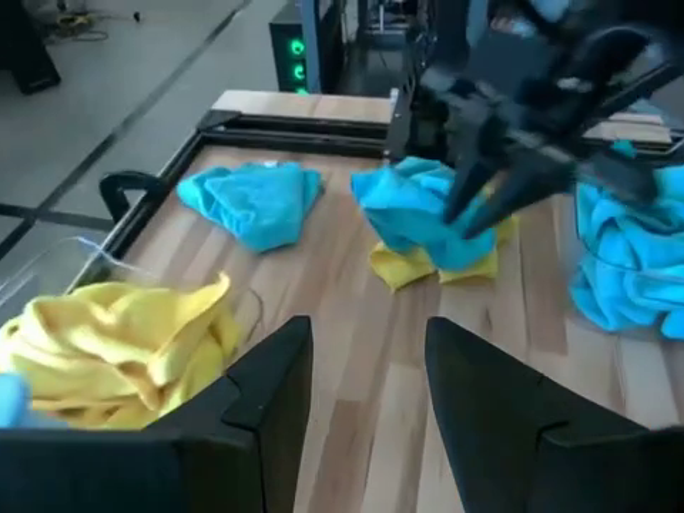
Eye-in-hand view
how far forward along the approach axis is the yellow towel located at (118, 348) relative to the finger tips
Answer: That'd be 22.5 centimeters.
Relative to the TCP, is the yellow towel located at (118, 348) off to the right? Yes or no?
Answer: No.
